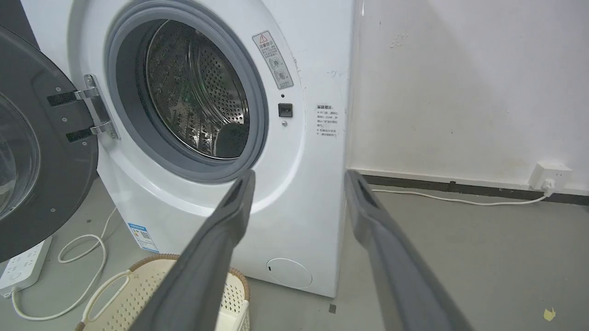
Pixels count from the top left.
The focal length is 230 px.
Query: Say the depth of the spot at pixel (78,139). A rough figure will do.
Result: Approximately 44cm.
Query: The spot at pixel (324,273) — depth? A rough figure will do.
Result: Approximately 50cm.
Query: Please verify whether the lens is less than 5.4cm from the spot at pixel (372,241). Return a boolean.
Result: False
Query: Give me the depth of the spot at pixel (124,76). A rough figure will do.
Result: Approximately 44cm.
